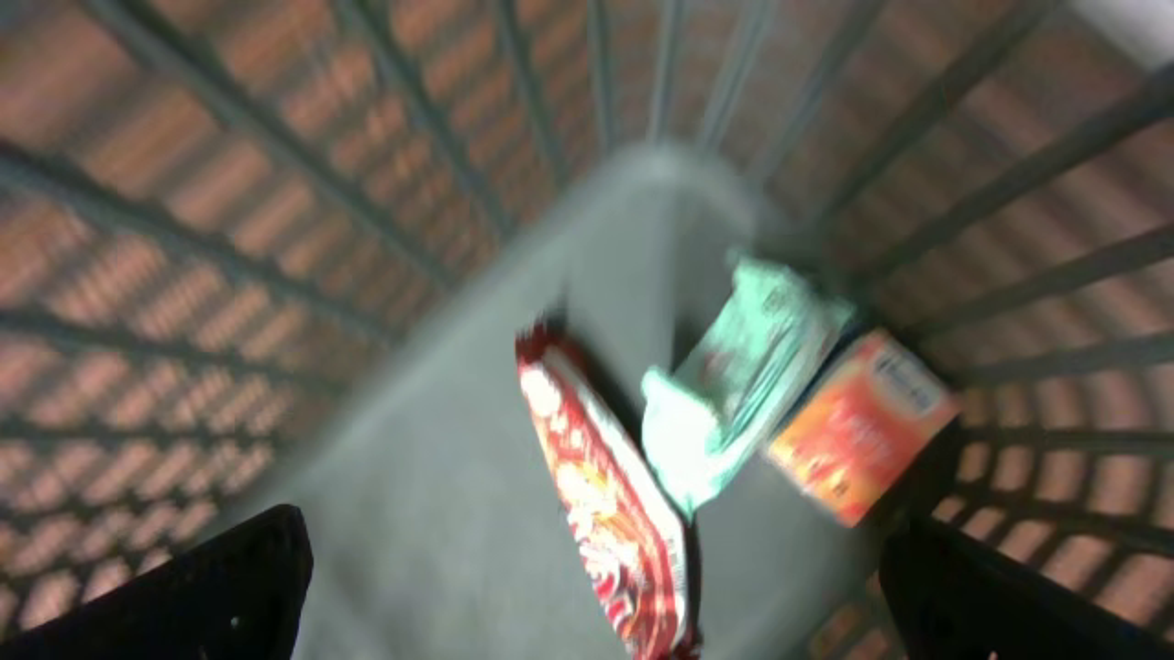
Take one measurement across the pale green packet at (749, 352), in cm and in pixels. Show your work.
Physical size ≈ 10.7 cm
Edge pixels: (653, 470), (807, 284)
Size in the image = √((807 − 653)² + (470 − 284)²) = 241 px
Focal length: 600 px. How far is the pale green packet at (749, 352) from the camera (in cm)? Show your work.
Depth = focal length × physical size / size in the image = 600 × 10.7 / 241 = 26.6 cm
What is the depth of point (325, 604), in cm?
28.9
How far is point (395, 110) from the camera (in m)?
0.17
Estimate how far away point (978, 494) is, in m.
0.25
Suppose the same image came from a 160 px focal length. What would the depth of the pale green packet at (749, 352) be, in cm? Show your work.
Depth = focal length × physical size / size in the image = 160 × 10.7 / 241 = 7.1 cm
